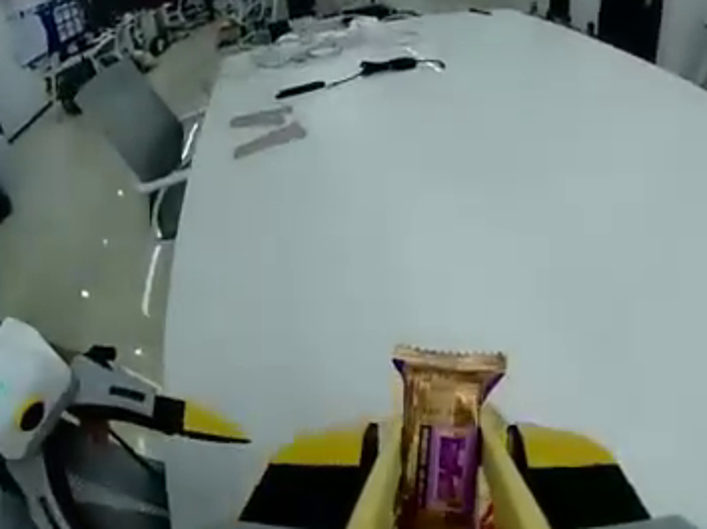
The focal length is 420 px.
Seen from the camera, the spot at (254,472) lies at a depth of 0.330 m.
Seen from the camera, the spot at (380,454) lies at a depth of 0.095 m.
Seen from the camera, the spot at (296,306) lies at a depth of 0.457 m.
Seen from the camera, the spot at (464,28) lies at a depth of 1.216 m.
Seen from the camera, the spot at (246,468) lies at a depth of 0.334 m.
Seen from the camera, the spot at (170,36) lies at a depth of 5.287 m.
